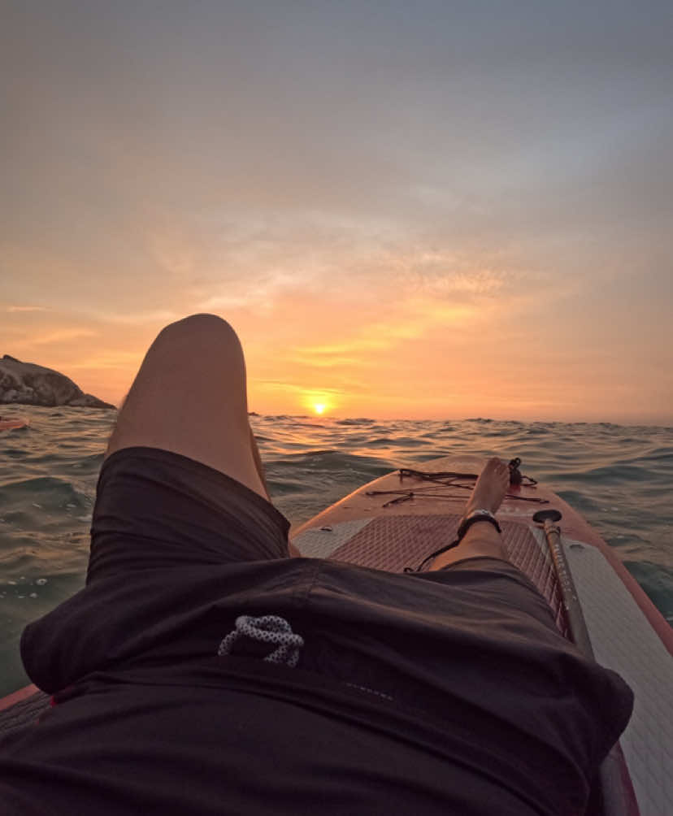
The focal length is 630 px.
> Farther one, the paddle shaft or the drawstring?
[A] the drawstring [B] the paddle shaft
[B]
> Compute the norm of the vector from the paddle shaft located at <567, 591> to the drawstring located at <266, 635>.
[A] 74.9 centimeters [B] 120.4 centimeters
[A]
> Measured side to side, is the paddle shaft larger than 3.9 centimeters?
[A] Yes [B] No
[B]
